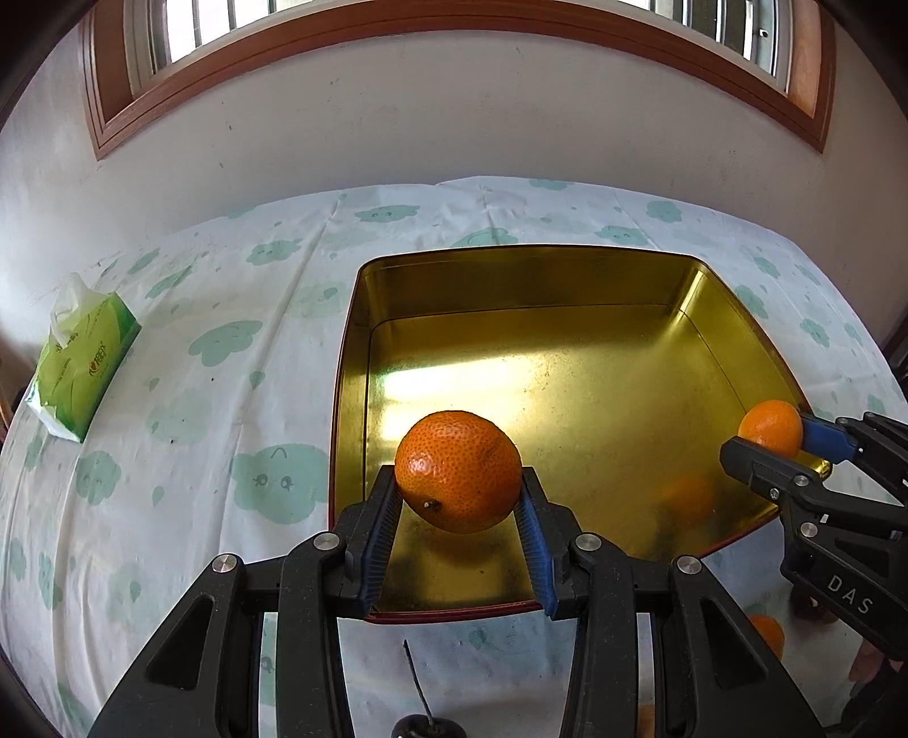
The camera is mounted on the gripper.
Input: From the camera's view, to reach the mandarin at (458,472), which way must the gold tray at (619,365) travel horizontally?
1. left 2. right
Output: 1
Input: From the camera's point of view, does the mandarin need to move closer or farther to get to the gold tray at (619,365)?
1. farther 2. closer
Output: 1
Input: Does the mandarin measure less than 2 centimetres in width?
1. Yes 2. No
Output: 2
